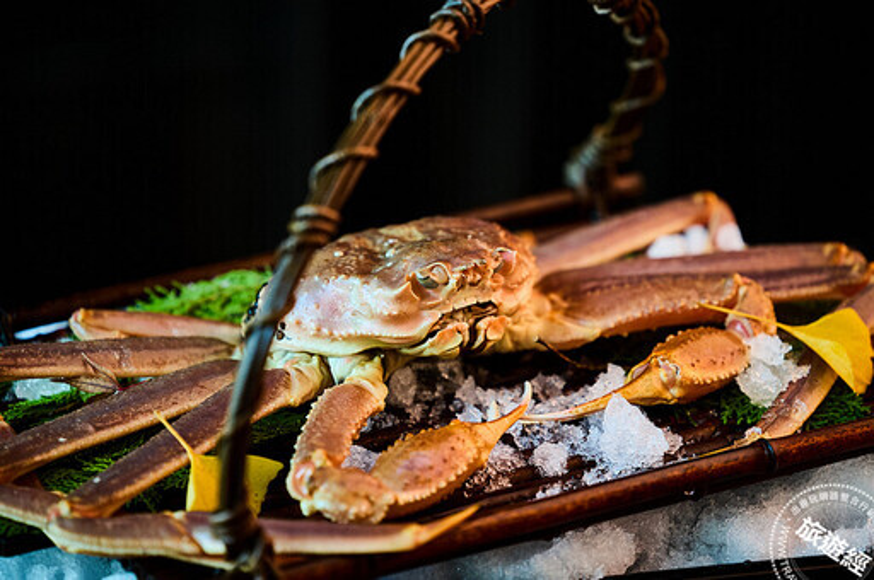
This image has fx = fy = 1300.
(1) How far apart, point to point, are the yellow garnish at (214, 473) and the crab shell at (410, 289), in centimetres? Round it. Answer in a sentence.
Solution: The yellow garnish at (214, 473) and the crab shell at (410, 289) sit about 12 cm from each other.
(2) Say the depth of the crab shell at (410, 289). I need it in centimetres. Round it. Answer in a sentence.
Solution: The distance between the lens and the crab shell at (410, 289) is 57 cm.
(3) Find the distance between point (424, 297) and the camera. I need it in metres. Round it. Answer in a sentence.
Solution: The distance from the camera to point (424, 297) is 0.57 m.
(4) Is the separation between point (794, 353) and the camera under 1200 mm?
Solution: Yes.
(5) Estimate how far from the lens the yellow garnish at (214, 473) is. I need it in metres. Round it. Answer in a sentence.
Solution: From the viewpoint of this photo, the yellow garnish at (214, 473) is 0.52 m away.
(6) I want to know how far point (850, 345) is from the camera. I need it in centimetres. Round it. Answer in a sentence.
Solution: The depth of point (850, 345) is 60 cm.
